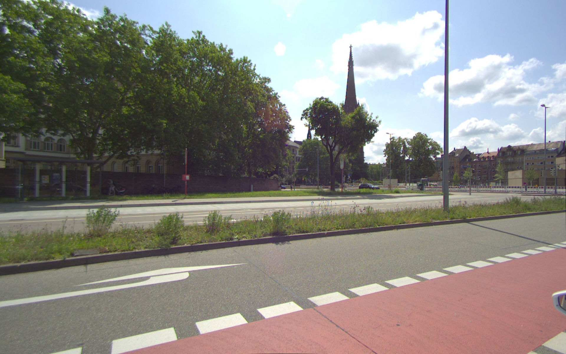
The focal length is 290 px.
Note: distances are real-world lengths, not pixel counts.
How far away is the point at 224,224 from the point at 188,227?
94 centimetres

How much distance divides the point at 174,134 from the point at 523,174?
71341 millimetres

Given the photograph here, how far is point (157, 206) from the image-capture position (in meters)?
16.5

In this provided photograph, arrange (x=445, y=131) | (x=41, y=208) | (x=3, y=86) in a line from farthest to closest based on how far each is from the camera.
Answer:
(x=3, y=86), (x=41, y=208), (x=445, y=131)

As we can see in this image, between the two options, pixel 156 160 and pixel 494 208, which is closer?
pixel 494 208

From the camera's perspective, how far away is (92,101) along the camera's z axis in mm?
26987

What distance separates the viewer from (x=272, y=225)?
7.12 meters

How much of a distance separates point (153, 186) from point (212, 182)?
9.36 m

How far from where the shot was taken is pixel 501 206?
44.3 feet

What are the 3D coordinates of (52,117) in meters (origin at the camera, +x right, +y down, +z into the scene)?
(-20.86, -5.34, 26.02)

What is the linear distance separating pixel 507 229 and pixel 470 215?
2302mm

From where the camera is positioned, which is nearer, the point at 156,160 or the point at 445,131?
the point at 445,131

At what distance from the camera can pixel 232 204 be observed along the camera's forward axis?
18.1m

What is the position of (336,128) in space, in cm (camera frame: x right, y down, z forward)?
(588, -556, 3321)

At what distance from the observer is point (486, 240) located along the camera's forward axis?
7.10 meters

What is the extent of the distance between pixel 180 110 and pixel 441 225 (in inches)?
1184

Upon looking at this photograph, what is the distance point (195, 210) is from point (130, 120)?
685 inches

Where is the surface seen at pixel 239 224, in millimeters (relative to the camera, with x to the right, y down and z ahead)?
(-1135, 1087, 7187)

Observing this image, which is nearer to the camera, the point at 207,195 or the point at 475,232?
the point at 475,232

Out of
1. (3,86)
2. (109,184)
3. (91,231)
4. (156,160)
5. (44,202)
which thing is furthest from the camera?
(156,160)

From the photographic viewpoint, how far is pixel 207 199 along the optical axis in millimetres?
19428

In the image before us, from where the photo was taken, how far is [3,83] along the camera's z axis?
57.0ft

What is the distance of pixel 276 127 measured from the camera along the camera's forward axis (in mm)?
47666
